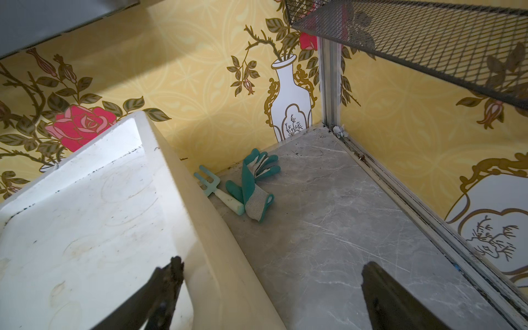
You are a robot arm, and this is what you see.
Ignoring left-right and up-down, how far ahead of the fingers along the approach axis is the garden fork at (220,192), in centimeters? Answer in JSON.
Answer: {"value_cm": 33.0}
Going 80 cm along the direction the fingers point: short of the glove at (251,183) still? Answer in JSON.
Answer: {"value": false}
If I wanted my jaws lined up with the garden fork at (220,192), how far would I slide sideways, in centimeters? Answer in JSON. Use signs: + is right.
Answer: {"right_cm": -12.5}
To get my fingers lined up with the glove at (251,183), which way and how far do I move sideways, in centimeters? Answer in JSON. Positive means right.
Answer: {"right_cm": -4.3}
